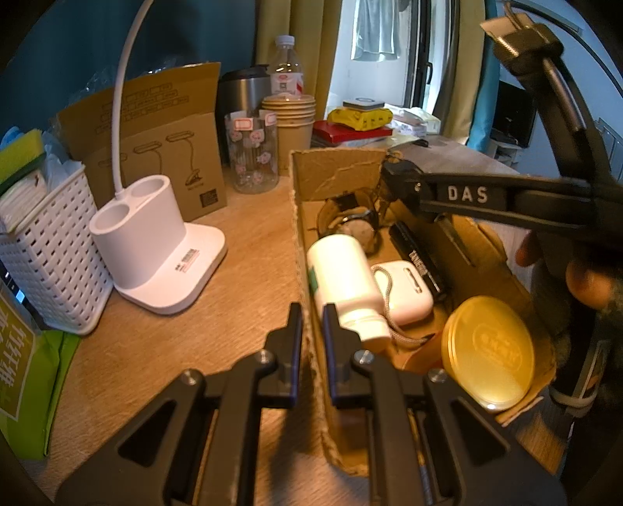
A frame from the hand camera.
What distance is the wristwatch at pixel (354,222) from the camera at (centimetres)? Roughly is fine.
18 cm
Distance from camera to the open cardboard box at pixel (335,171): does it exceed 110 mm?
yes
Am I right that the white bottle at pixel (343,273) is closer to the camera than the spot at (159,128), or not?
yes
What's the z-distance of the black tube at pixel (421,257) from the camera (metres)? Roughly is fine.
0.18 m
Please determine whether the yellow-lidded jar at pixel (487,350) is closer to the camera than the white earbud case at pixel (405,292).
yes
